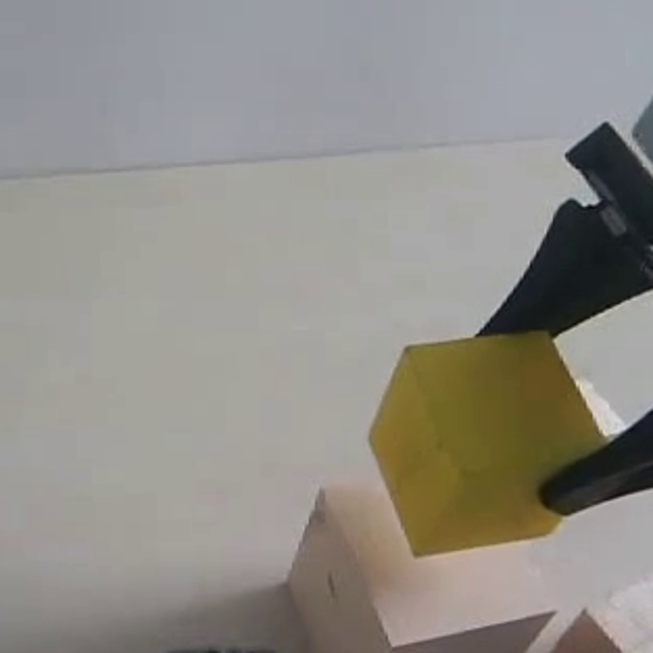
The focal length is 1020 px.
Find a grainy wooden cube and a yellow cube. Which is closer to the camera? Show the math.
Grainy wooden cube: at (414, 635), depth ≈ 40.8 cm
Yellow cube: at (482, 416), depth ≈ 35.9 cm
Comparison: 35.9 < 40.8
Answer: yellow cube
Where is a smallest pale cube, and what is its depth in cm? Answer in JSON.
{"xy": [639, 647], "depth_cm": 45.7}
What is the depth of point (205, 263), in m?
0.651
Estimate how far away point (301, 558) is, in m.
0.483
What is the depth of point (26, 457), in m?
0.533
